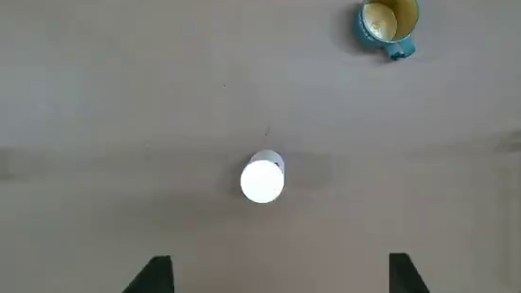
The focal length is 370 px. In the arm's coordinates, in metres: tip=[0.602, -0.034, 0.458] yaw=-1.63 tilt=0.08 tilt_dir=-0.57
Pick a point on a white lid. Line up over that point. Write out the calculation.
White lid: at (262, 181)
Spot straight below the gripper: (290, 148)
Error right in the image ≈ -0.036 m
Error up in the image ≈ -0.033 m
Image right, in the arm's axes = (cos(yaw), sin(yaw)) = (cos(-1.63), sin(-1.63)) = (-0.059, -0.998)
Image up, in the arm's axes = (-sin(yaw), cos(yaw)) = (0.998, -0.059)
Move = error right × image right + error up × image up = -0.036 × (-0.059, -0.998) + (-0.033) × (0.998, -0.059) = (-0.031, 0.038) m
New position = tip + move = (0.602, -0.034) + (-0.031, 0.038) = (0.571, 0.004) m
Length of the move = √((-0.031)² + 0.038²) = 0.049 m
Lined up before moving (within 0.02 m)? 0.049 ≥ 0.02, so no
